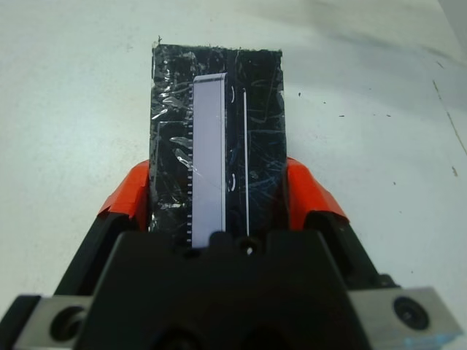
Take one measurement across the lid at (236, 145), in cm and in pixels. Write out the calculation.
True size: about 6.4 cm
Edges: (149, 145), (285, 145)
Apparent size = 285 - 149 = 136 px
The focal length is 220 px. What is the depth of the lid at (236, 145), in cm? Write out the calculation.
Depth = focal length * true size / apparent size = 220 * 6.4 / 136 = 10.4 cm
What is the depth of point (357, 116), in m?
0.150
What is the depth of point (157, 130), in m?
0.103
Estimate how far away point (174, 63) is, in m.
0.107
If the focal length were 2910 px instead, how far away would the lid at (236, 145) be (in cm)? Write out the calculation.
Depth = focal length * true size / apparent size = 2910 * 6.4 / 136 = 136.9 cm
